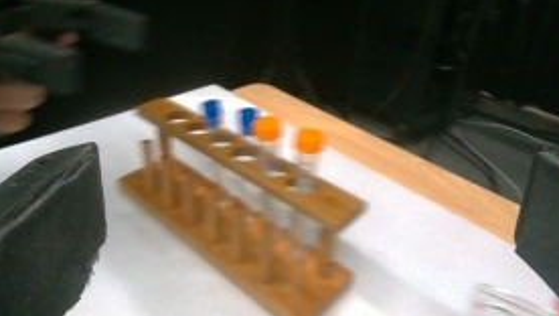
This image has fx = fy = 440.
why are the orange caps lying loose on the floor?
they're not, they're on tubes in the rack.

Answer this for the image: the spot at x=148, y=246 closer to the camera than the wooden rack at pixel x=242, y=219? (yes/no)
no

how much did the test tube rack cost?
i can't tell what the rack cost from a photo.

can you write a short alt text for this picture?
a slightly blurry view of a wooden rack holding capped tubes on a white surface.

